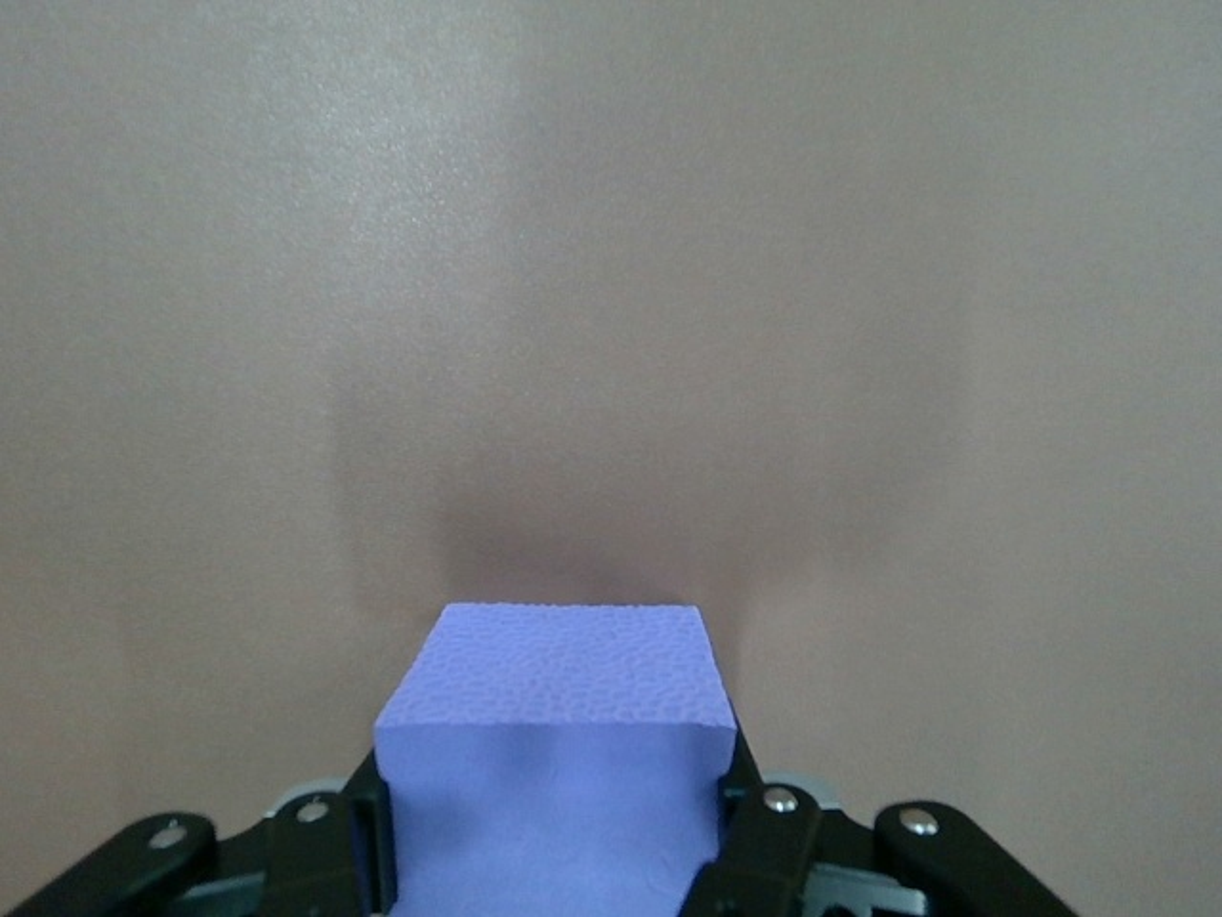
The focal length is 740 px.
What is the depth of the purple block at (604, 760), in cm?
11.9
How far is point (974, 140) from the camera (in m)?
0.169
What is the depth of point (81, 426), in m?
0.165
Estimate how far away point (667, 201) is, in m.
0.166
